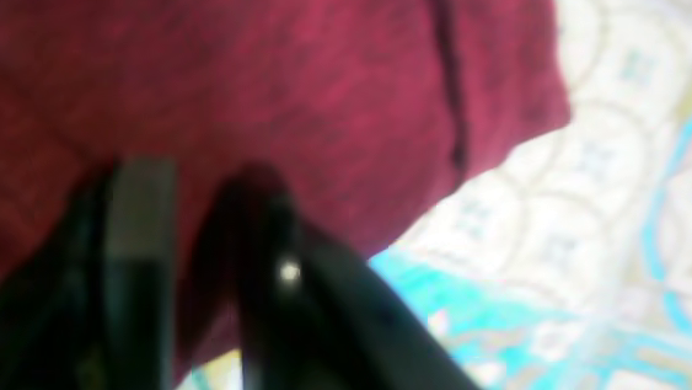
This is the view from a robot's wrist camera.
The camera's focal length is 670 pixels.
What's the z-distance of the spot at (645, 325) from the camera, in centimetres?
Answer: Roughly 22 centimetres
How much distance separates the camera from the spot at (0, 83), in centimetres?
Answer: Roughly 15 centimetres
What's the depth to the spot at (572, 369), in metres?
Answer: Roughly 0.21 metres
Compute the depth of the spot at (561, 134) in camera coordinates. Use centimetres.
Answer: Roughly 21 centimetres
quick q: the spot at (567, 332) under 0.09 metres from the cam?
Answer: No
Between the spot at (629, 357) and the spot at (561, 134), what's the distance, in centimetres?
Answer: Roughly 7 centimetres
